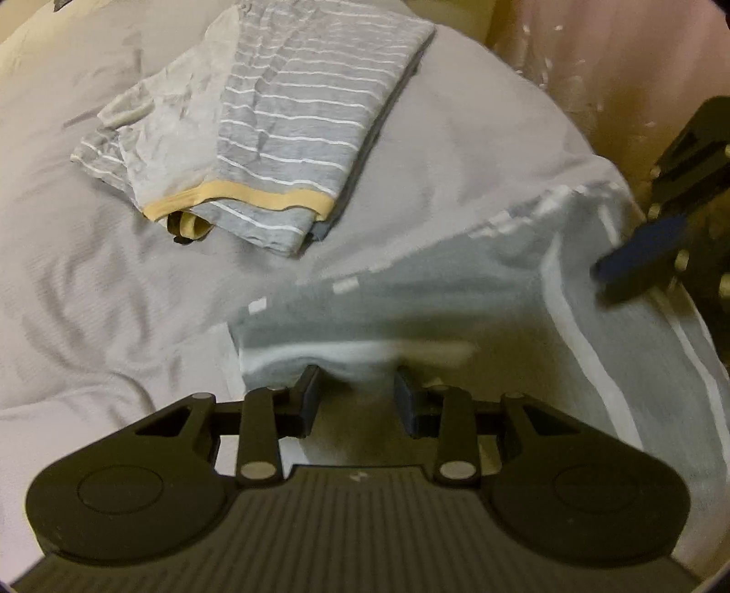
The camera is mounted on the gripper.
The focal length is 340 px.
| estimated depth of the surface at (447, 401) (millimetres) | 93 |
| the surface at (299, 60) depth value (millimetres) | 219 |
| depth reading for the surface at (381, 56) (millimetres) | 222 |
| Euclidean the surface at (385, 43)–the surface at (446, 418) (millimetres) | 296 |
| depth gap the surface at (317, 19) vs the surface at (471, 143) (millimetres) | 37 |
| the surface at (385, 43) camera distance (millimetres) | 232 |
| estimated depth of the surface at (446, 418) (millimetres) | 83 |
